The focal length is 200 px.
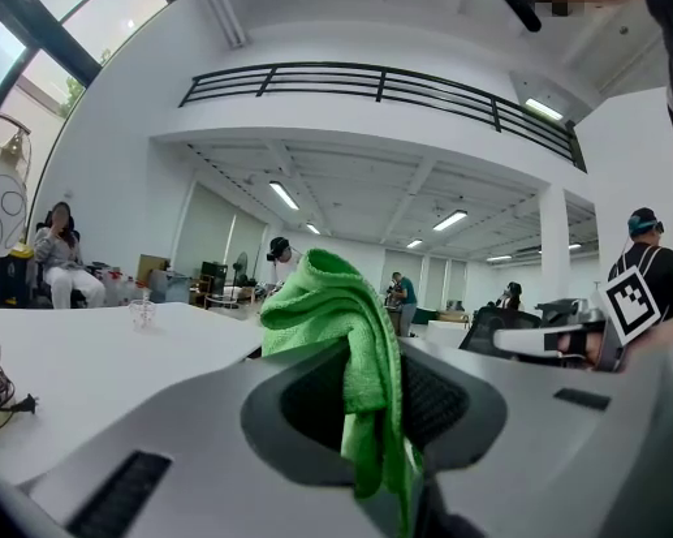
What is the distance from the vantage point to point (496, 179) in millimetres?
2016

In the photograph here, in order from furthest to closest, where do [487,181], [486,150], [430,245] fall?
1. [430,245]
2. [487,181]
3. [486,150]

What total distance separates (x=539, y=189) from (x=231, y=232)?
617.9 cm

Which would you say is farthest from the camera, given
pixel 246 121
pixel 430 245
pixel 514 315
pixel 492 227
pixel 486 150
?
pixel 430 245

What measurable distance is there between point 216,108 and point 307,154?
1.383 m

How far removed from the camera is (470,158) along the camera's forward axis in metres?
1.505

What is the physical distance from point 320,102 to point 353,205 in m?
2.644

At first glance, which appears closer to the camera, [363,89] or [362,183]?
[363,89]

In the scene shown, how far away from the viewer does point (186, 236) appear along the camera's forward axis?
136.08 inches

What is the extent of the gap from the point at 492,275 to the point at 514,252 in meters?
0.981

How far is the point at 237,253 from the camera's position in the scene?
17.306 ft

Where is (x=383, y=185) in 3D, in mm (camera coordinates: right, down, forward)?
(781, -1415, 3074)

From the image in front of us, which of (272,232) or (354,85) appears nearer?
(354,85)

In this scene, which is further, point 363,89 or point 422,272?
point 422,272

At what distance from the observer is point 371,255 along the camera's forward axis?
5.635 meters

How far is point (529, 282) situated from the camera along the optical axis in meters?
4.293

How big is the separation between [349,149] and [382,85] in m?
0.927

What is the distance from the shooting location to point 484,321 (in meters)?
1.100

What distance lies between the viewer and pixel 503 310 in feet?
3.283

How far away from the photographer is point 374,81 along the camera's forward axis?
5.902 ft

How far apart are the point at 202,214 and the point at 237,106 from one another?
2668mm

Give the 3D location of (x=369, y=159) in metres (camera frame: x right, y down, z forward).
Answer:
(0.423, -1.501, 2.413)

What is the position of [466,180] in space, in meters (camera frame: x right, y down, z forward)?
(1.876, -1.264, 2.288)
